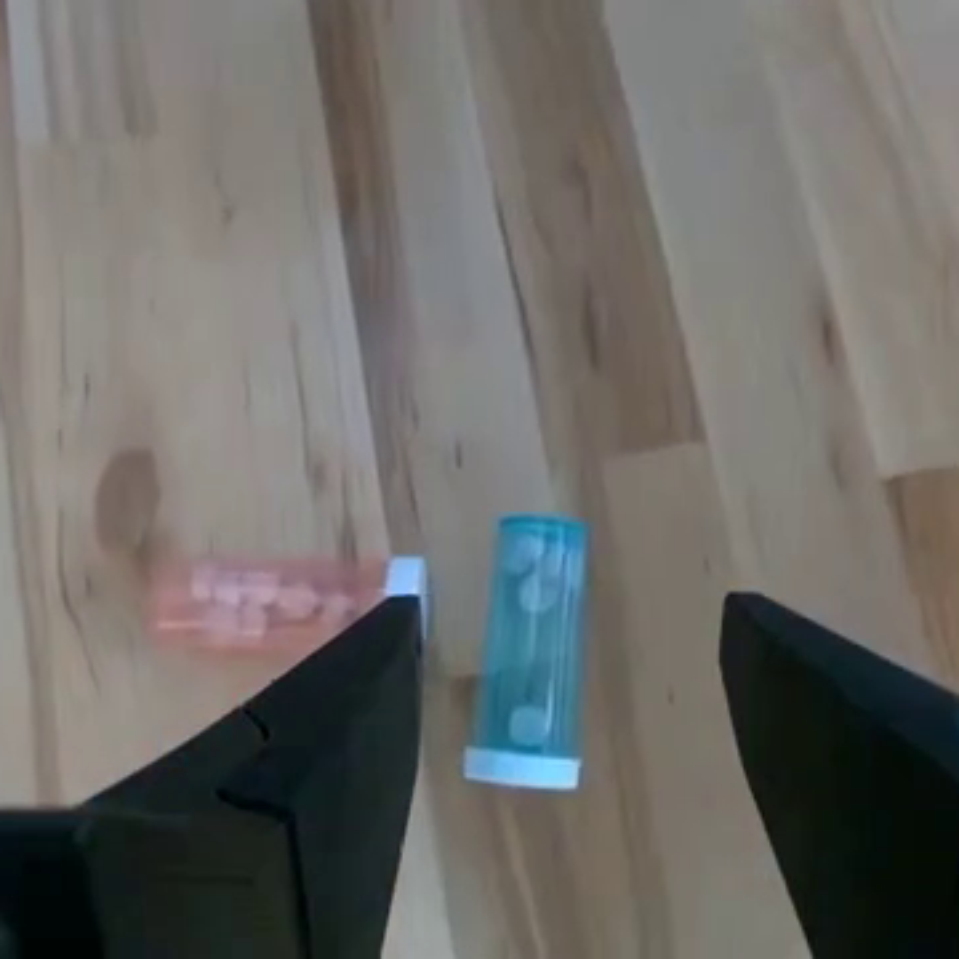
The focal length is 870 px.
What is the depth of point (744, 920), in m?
0.207
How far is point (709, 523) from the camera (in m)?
0.227
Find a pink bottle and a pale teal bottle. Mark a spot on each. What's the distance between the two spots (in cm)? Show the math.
Pink bottle: pixel (230, 603), depth ≈ 21.9 cm
Pale teal bottle: pixel (526, 744), depth ≈ 19.4 cm
Difference in the image plane ≈ 8.0 cm
Depth difference = 21.9 - 19.4 = 2.5 cm
Straight-line distance = √(difference in the image plane² + depth difference²) = √(8.0² + 2.5²) = 8.4 cm
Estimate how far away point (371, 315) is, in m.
0.236
